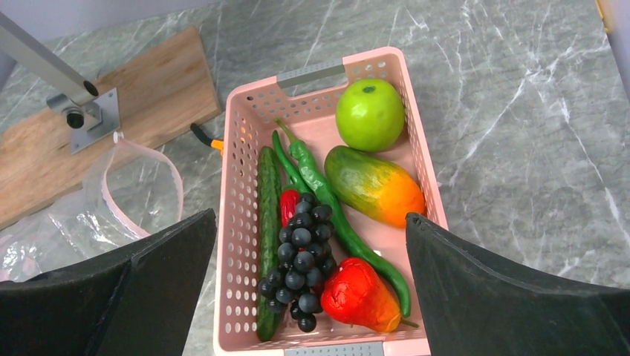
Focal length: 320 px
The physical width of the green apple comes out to 74mm.
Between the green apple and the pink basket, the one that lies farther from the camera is the pink basket.
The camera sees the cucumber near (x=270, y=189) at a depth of 383mm.
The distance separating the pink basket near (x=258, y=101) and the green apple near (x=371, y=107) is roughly 147mm.
